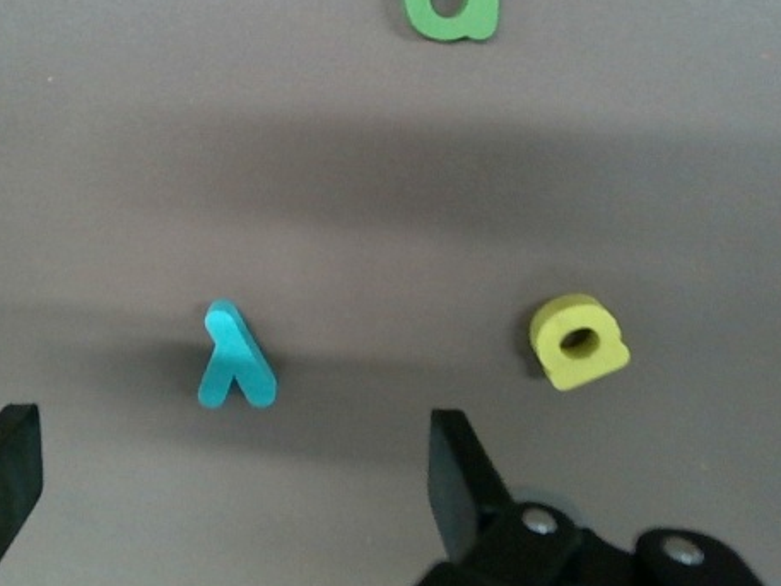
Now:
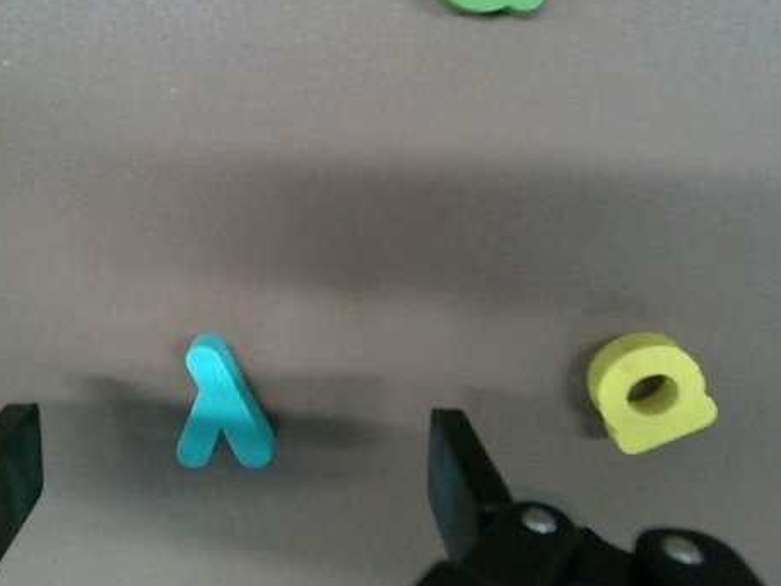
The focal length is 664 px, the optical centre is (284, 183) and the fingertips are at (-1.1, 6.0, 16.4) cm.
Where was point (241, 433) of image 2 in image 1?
[251, 379]
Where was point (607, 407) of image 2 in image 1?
[544, 354]
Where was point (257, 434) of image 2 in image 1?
[264, 379]
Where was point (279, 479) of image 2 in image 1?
[282, 413]
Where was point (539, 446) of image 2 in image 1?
[492, 388]
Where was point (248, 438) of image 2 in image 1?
[256, 382]
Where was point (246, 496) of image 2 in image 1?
[256, 422]
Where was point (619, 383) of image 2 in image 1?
[554, 335]
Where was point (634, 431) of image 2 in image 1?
[565, 372]
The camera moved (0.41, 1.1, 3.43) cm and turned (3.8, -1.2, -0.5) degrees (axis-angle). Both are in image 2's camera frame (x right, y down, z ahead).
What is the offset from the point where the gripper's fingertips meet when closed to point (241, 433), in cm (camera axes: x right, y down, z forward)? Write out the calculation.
Match in image 1: (251, 379)
Lens distortion: small
Corrected for the turn = (251, 379) rotated by (-3.8, 1.2, 0.5) degrees = (262, 427)
Parallax in x = 262 - 241 = 21 px
Pixels from centre = 262 - 284 = -22 px
Depth = (focal length · move right - pixels from centre · move ahead) / parallax = (664 · 0.41 - (-22) · 3.43) / 21 = (272.24 - (-75.46)) / 21 = 347.7 / 21 = 16.6 cm
Right of the camera = (x - centre x) · depth / focal length = (241 - 284) · 16.6 / 664 = -1.1 cm
Down from the camera = (y - centre y) · depth / focal length = (433 - 183) · 16.6 / 664 = 6.2 cm
Offset = (right, down, depth) - fingertips = (-1.1, 6.2, 16.6) - (-1.1, 6.0, 16.4) = (0.0, 0.2, 0.2) cm
If I closed now, would that point be between the fingertips? yes
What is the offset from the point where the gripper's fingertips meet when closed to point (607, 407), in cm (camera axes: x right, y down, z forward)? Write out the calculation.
Match in image 1: (544, 354)
Lens distortion: small
Corrected for the turn = (544, 354) rotated by (-3.8, 1.2, 0.5) degrees = (564, 406)
Parallax in x = 564 - 607 = -43 px
Pixels from centre = 564 - 284 = 280 px
Depth = (focal length · move right - pixels from centre · move ahead) / parallax = (664 · 0.41 - 280 · 3.43) / (-43) = (272.24 - 960.4) / (-43) = -688.16 / (-43) = 16.0 cm
Right of the camera ≈ 7.9 cm
Down from the camera ≈ 5.5 cm
Offset = (right, down, depth) - fingertips = (7.9, 5.5, 16.0) - (-1.1, 6.0, 16.4) = (9.0, -0.5, -0.4) cm
If I closed now, would that point be between the fingertips? no
